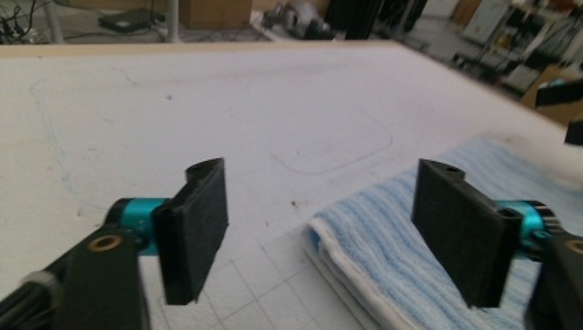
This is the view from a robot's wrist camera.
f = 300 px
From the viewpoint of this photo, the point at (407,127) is 34.1 cm away.
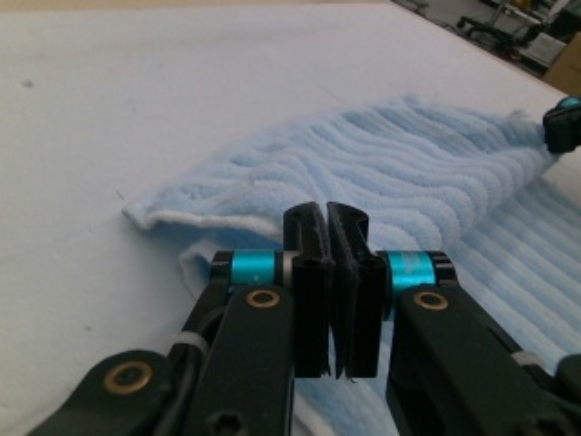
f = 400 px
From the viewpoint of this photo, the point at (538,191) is 28.7 cm away.
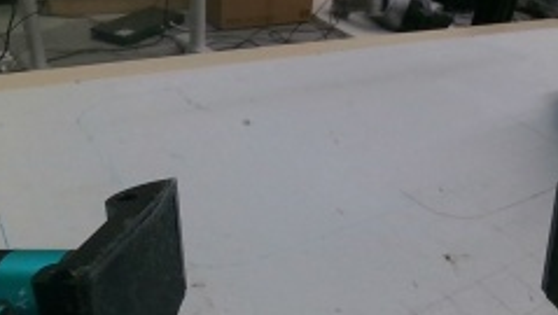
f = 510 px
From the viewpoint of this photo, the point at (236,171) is 27.9 cm away.
